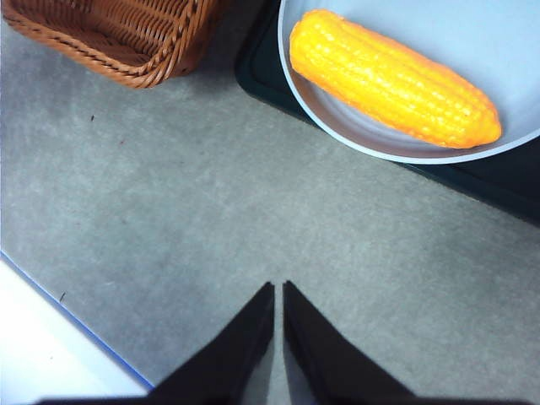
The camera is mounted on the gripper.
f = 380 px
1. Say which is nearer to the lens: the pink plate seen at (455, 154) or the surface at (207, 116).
can't see any pink plate
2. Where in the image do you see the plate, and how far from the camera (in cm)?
(337, 126), 24.3 centimeters
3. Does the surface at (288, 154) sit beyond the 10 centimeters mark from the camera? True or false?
true
